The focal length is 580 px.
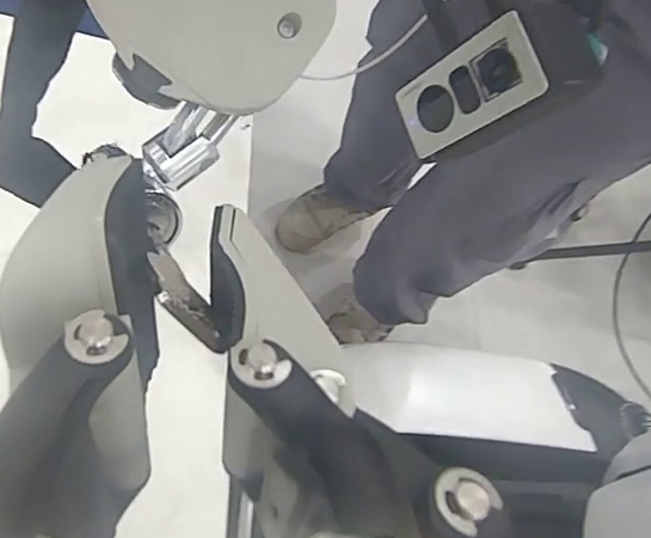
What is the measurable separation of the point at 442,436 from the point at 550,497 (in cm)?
18.4

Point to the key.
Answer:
(189, 303)

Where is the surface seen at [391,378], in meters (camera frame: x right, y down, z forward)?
(0.091, 0.156, 0.874)

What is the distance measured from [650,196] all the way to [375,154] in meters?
1.19

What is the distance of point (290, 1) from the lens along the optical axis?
13.1cm

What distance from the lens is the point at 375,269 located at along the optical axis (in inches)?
36.36

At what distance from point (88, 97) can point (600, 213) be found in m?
1.48

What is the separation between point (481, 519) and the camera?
0.08 meters

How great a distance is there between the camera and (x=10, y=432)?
0.07 meters

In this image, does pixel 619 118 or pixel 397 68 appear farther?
pixel 397 68

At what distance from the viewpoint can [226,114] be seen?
13.7 cm

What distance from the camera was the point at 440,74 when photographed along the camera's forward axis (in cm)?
22.2

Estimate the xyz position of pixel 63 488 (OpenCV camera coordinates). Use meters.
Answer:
(-0.034, 0.029, 0.071)

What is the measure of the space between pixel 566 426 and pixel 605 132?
51.8 centimetres

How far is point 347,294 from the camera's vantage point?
1.18 meters

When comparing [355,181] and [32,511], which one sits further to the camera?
[355,181]

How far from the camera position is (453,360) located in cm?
94.1

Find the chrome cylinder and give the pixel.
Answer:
(183, 151)

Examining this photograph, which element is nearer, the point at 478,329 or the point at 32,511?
the point at 32,511
